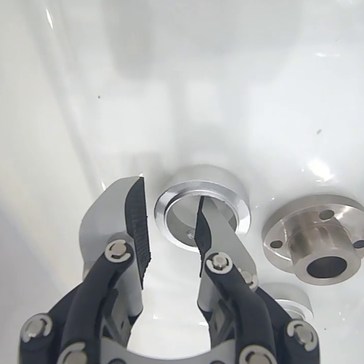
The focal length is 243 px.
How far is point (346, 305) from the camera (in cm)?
17.1
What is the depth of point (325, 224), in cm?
11.5
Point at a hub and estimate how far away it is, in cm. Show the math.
Location: (317, 241)
Edge pixels: (296, 276), (339, 195)
Span in pixels = sqrt((339 - 296)**2 + (276 - 195)**2) = 92 px
True span ~ 4.5 cm
Depth = focal length * true span / span in pixels = 243 * 4.5 / 92 = 11.9 cm
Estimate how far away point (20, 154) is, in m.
0.135
